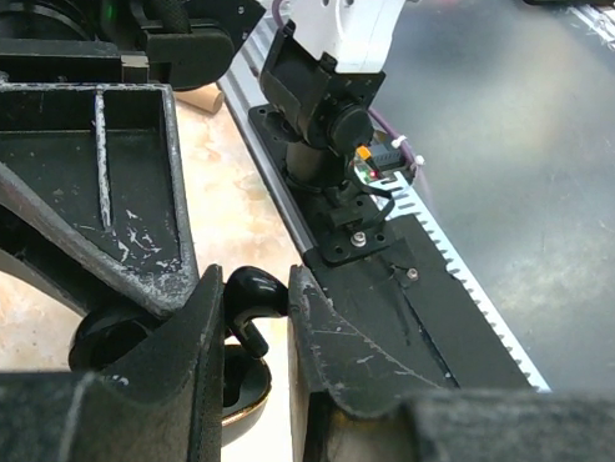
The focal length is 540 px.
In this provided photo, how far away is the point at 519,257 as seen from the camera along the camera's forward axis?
0.497 m

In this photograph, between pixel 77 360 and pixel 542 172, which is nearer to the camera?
pixel 77 360

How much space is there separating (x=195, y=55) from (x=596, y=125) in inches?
20.51

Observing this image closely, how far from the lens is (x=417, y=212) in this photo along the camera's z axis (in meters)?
0.512

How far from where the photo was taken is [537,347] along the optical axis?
0.447 metres

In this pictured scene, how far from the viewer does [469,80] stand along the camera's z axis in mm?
643

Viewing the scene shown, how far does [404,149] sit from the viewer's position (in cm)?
55.0

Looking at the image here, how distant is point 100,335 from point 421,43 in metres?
0.624

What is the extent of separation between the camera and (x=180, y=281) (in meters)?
0.146

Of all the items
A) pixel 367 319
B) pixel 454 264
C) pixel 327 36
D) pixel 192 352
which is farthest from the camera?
pixel 454 264

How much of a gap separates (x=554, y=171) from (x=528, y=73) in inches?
6.38

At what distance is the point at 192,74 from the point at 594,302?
392 mm

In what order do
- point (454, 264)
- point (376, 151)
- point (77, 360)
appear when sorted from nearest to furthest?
point (77, 360)
point (454, 264)
point (376, 151)

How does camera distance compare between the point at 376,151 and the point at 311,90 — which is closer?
the point at 311,90

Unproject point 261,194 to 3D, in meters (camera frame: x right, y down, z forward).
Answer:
(-0.044, -0.035, 0.504)

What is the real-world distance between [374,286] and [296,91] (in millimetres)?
173

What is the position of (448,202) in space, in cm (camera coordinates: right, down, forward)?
(13.3, -2.7, 52.6)

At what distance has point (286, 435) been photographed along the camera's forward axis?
381 mm

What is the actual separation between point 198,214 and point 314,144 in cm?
13.0

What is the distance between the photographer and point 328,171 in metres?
0.474

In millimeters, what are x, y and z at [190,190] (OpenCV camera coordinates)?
(-110, -38, 494)

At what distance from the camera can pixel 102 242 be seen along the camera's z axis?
148 millimetres

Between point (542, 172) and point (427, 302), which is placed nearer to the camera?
point (427, 302)
